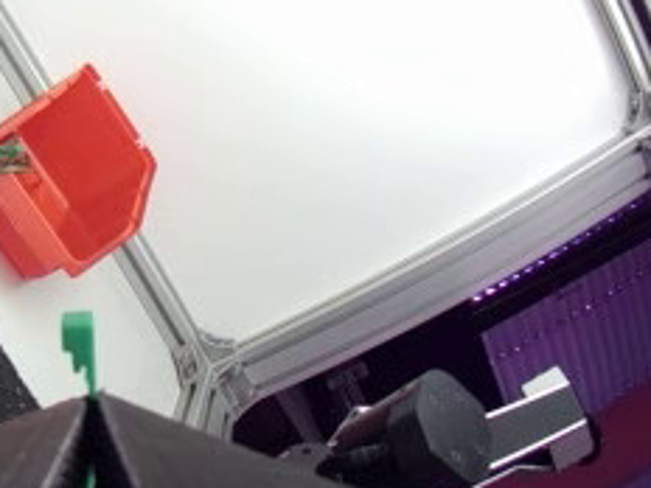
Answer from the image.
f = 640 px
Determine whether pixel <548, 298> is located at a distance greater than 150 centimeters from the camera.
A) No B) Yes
B
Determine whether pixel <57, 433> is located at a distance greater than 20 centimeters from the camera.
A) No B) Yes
A
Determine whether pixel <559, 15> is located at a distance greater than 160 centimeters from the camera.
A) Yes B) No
B
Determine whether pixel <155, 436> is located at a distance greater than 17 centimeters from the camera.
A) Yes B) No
B
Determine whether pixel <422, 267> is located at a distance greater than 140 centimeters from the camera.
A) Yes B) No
B
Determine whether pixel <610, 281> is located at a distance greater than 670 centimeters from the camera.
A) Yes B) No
B
